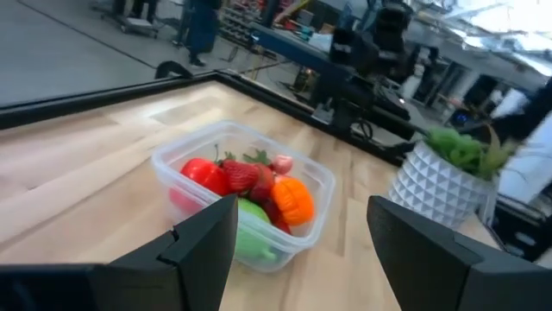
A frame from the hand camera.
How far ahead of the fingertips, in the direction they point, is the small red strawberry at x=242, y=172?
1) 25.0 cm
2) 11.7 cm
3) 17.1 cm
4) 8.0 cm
3)
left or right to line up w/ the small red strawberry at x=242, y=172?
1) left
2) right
1)
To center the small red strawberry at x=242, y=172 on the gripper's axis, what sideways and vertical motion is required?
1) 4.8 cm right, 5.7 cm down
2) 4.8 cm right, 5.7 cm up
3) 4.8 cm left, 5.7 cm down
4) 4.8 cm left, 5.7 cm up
3)
